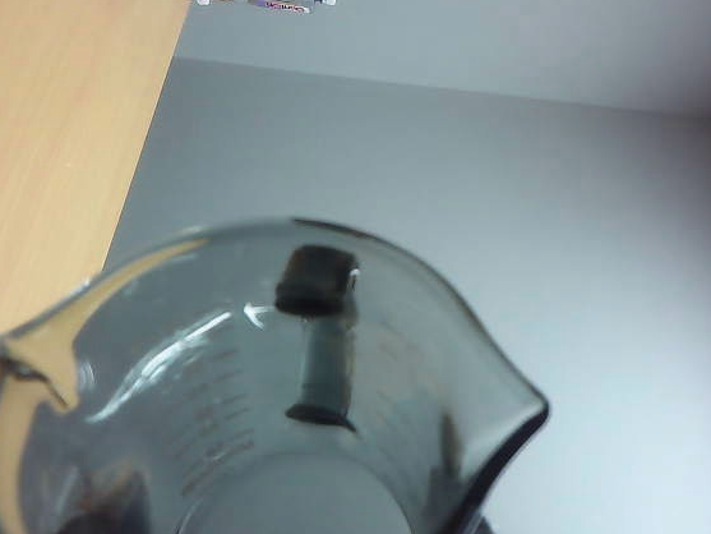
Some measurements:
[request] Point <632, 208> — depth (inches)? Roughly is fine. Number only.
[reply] 79
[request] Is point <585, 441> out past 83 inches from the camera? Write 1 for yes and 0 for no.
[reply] 0
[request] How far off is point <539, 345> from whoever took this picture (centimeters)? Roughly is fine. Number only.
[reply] 173
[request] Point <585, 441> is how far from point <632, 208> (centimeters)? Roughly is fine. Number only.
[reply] 84
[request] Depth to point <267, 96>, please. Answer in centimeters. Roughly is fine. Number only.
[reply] 221
